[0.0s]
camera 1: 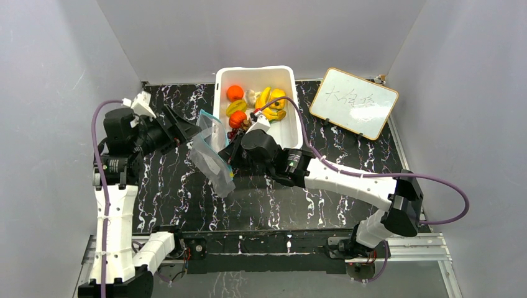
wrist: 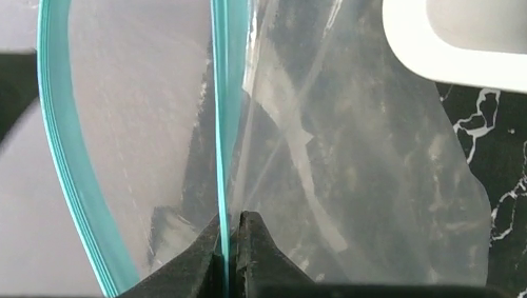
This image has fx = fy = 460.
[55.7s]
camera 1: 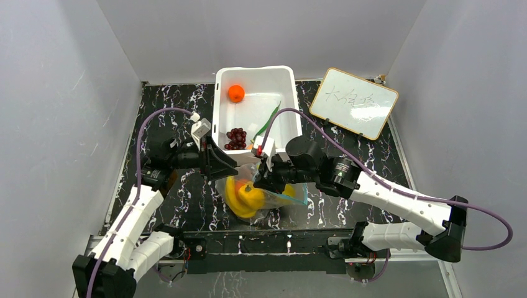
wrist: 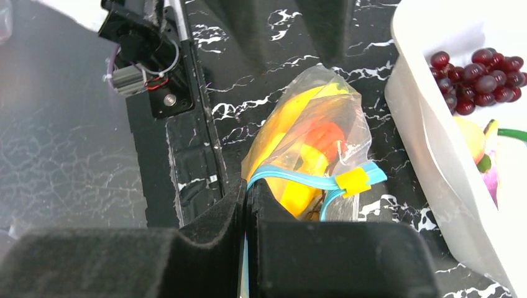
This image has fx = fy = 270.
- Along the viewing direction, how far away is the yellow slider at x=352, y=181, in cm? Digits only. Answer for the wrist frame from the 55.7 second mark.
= 12.8
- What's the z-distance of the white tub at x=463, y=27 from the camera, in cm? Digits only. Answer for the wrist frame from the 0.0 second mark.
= 24.5
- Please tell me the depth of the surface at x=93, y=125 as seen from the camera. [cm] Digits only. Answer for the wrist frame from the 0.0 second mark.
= 55.8
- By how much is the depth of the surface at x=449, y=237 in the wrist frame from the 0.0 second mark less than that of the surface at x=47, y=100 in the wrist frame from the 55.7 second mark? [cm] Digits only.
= 14.0
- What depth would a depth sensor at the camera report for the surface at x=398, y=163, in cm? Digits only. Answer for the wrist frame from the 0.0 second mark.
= 32.3
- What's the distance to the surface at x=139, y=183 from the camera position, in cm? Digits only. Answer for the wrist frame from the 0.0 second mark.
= 60.0
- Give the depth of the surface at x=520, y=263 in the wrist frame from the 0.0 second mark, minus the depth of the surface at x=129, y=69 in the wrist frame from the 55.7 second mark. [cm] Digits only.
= -13.2
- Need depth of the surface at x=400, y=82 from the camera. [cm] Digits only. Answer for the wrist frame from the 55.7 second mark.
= 30.4
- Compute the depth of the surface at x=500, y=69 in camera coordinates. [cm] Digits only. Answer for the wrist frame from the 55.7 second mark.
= 33.1
